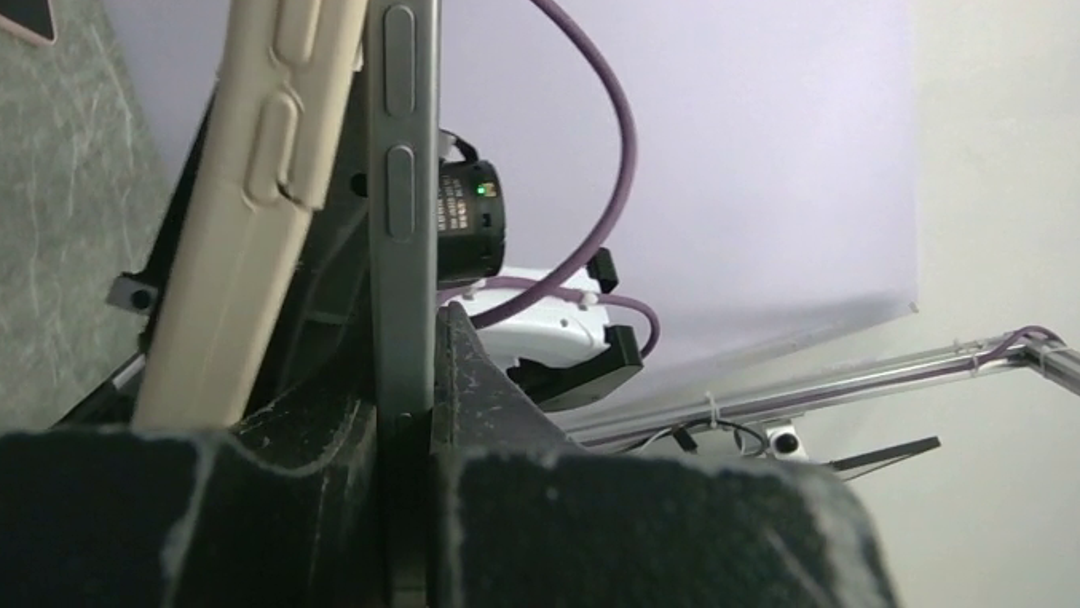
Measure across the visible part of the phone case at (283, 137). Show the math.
Physical size ≈ 1.5 cm
Endpoints: (212, 123), (335, 148)
Apparent size = √((335 − 212)² + (148 − 123)²) = 126 px
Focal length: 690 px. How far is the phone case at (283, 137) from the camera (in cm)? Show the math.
Depth = focal length × physical size ÷ apparent size = 690 × 1.5 ÷ 126 = 8.2 cm
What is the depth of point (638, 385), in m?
0.913
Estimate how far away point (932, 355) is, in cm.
81.5
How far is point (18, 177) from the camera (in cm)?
54.0
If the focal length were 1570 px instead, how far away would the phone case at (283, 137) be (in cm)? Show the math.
Depth = focal length × physical size ÷ apparent size = 1570 × 1.5 ÷ 126 = 18.7 cm
